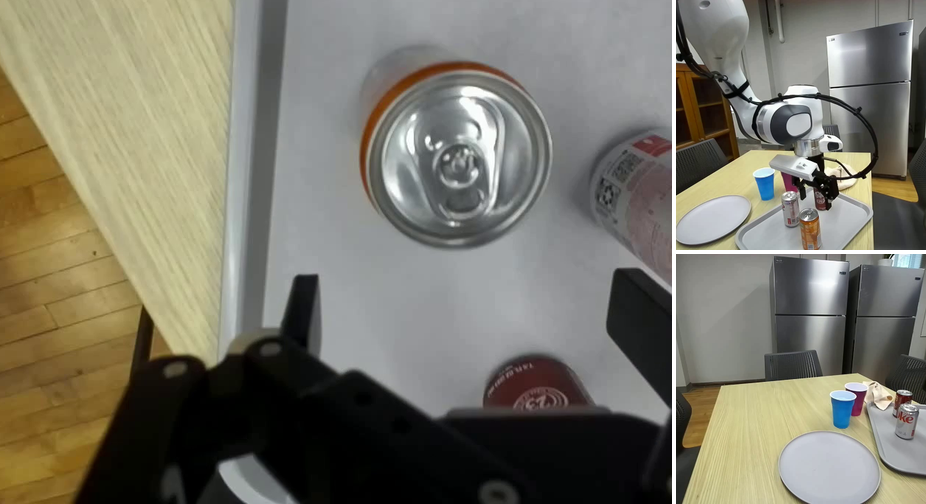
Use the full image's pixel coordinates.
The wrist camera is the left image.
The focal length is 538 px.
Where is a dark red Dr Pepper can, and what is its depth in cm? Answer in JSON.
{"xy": [536, 386], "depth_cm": 27.5}
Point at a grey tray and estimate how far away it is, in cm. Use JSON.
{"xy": [367, 290], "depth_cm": 28.7}
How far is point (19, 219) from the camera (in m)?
1.046
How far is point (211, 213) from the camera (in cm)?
27.3
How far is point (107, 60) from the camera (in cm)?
24.6
